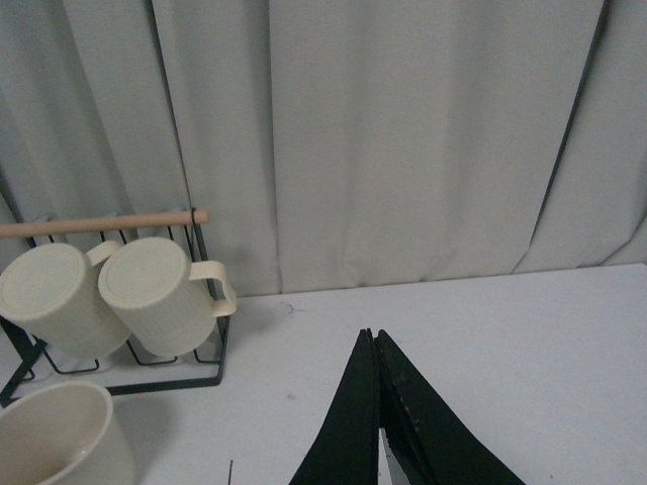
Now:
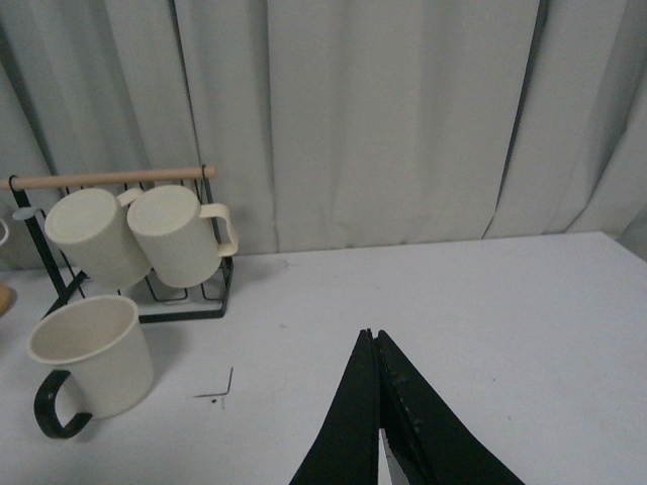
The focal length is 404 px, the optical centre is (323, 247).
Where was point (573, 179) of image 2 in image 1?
[619, 208]
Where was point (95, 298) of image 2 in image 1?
[59, 386]
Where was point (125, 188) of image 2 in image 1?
[101, 237]
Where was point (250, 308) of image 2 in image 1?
[251, 371]
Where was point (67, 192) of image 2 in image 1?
[31, 242]
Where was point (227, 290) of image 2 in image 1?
[224, 348]
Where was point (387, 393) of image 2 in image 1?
on the gripper
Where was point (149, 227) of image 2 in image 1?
[125, 297]
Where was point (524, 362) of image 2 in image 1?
[584, 446]
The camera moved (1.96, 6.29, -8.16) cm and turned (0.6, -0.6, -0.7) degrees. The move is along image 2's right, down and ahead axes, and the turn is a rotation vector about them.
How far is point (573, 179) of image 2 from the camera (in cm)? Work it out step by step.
Same point in image 1: (619, 208)
Lens distortion: small
Corrected for the turn = (619, 208) rotated by (-0.6, 0.6, 0.7) degrees = (626, 216)
Parallax in x = 626 − 573 = 53 px
Pixels from centre = 626 − 323 = 303 px
Depth = (focal length × move right − pixels from centre × move ahead) / parallax = (404 × 1.96 − 303 × (-8.16)) / 53 = (791.84 − (-2472.48)) / 53 = 3264.32 / 53 = 61.6 cm
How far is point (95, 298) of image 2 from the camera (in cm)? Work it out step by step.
Same point in image 1: (59, 386)
Lens distortion: small
Corrected for the turn = (59, 386) rotated by (-0.6, 0.6, 0.7) degrees = (62, 387)
Parallax in y = 387 − 298 = 89 px
Pixels from centre = 387 − 247 = 140 px
Depth = (focal length × move down − pixels from centre × move ahead) / parallax = (404 × 6.29 − 140 × (-8.16)) / 89 = (2541.16 − (-1142.4)) / 89 = 3683.56 / 89 = 41.4 cm
